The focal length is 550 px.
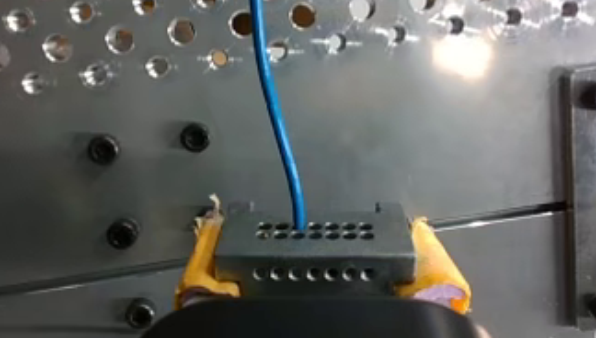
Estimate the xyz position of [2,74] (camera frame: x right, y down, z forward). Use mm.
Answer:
(-95, -31, 181)

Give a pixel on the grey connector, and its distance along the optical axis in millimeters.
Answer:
[315, 250], 112 millimeters

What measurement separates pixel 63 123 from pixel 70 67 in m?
0.02

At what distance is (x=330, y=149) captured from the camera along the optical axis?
0.635 ft

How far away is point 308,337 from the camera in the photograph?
7.8 cm

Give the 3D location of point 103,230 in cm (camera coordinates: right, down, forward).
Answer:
(-6.8, 2.1, 19.5)

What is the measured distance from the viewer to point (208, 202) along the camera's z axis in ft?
0.64

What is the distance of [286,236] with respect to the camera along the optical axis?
11.9 cm

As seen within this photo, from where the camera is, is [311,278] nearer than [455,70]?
Yes

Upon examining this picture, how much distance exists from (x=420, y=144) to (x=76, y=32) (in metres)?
0.12

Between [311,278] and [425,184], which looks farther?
[425,184]

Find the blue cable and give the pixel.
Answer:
[271,83]

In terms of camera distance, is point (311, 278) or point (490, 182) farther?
point (490, 182)

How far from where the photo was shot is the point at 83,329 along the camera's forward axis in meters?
0.20

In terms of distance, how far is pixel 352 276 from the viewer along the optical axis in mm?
113

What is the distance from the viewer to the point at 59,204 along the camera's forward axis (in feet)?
0.63

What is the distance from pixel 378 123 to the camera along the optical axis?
7.58 inches

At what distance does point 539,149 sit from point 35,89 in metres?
0.17

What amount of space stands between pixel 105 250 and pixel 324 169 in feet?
0.27
